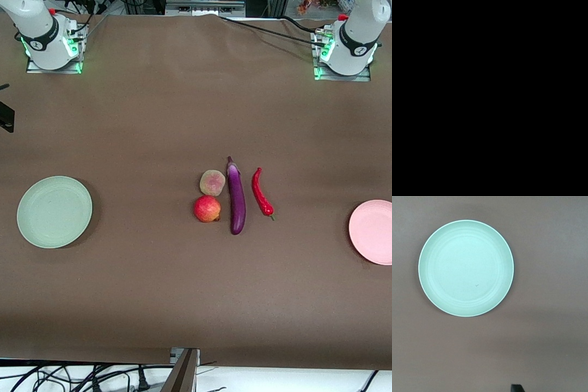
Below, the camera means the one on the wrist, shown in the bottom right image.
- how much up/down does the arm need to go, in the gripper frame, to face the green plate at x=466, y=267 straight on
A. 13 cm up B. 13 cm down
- A
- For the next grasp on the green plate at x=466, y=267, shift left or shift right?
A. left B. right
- B
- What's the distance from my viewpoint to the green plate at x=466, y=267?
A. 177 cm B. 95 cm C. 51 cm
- C
